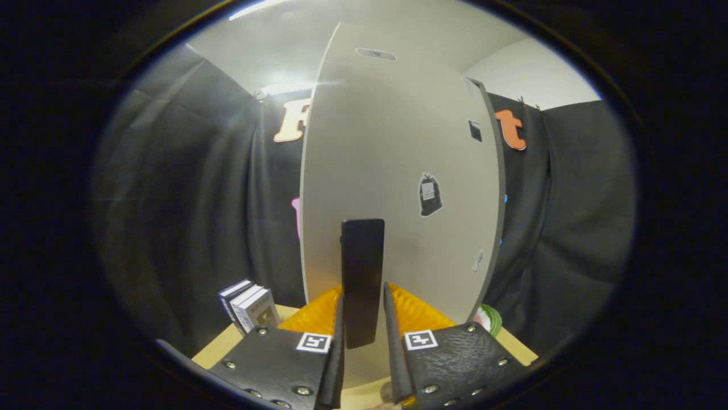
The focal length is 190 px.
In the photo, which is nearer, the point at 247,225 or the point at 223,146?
the point at 223,146

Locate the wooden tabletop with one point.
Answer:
(219,344)

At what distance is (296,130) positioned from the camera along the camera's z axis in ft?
2.679

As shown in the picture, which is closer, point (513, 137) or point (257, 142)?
point (513, 137)

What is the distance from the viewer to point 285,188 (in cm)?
83.8

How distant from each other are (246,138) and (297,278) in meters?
0.897

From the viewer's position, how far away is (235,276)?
0.709 meters

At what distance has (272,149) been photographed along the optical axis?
0.829 metres

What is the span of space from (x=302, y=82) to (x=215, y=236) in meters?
1.083

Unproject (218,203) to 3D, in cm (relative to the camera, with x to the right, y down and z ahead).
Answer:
(-69.8, -4.7, 66.1)

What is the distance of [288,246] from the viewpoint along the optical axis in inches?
33.02

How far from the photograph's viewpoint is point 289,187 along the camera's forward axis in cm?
83.8

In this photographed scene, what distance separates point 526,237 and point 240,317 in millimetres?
1298

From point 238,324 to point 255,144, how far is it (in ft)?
3.204

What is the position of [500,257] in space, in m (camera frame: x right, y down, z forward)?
(0.671, 0.265, 0.756)

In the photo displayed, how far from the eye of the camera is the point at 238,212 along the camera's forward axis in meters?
0.774

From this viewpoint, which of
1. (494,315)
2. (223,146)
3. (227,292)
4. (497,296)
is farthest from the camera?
(497,296)

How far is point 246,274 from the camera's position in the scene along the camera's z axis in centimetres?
77.3
